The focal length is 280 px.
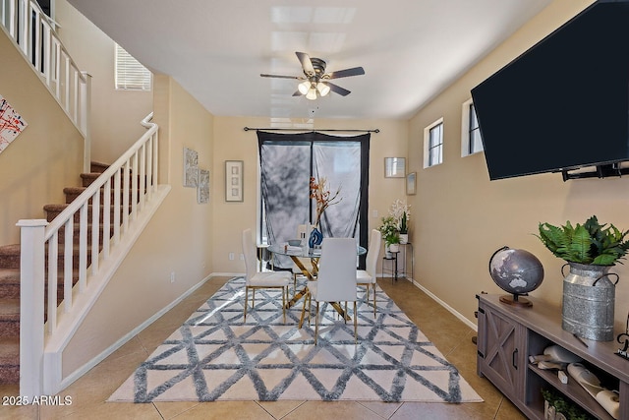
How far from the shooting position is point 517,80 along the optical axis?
175 cm

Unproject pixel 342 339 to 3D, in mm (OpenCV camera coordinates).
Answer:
(262, 1215, 2617)

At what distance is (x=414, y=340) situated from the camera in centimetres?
261

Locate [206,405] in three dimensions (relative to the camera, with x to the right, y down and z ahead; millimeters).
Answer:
(-682, 1239, 1770)

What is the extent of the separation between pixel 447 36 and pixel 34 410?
13.1 ft

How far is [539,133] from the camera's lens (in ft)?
5.57

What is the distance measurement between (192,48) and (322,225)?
3101mm

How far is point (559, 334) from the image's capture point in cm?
144

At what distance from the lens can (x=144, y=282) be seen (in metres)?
2.81

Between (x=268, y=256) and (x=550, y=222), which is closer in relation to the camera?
(x=550, y=222)

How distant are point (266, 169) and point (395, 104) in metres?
2.29

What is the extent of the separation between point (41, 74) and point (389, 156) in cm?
457

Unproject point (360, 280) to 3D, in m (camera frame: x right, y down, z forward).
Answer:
(0.51, 0.78, 3.09)

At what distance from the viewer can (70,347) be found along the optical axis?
1.95m

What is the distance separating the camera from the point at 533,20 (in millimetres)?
2156

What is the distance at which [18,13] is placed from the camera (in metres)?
2.70

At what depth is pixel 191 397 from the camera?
71.9 inches

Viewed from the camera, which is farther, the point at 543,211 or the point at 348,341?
the point at 348,341

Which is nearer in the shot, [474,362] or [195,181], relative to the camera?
[474,362]

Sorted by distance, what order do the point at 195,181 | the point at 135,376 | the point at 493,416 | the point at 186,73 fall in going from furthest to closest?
the point at 195,181, the point at 186,73, the point at 135,376, the point at 493,416

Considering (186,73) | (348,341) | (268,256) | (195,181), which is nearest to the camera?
(348,341)

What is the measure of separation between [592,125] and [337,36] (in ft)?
6.29

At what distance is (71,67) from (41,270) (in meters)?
2.79
